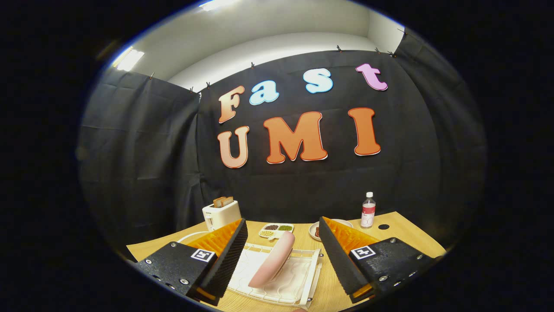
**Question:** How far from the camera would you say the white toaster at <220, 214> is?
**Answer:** 532 mm

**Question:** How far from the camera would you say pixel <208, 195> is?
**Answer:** 955 mm

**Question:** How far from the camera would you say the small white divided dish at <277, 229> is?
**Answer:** 576 mm

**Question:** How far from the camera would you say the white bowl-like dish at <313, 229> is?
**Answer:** 541 mm

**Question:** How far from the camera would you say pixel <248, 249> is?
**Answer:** 410 mm

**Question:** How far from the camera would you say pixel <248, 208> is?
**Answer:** 833 mm

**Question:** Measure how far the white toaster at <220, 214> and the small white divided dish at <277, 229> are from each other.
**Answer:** 262 mm

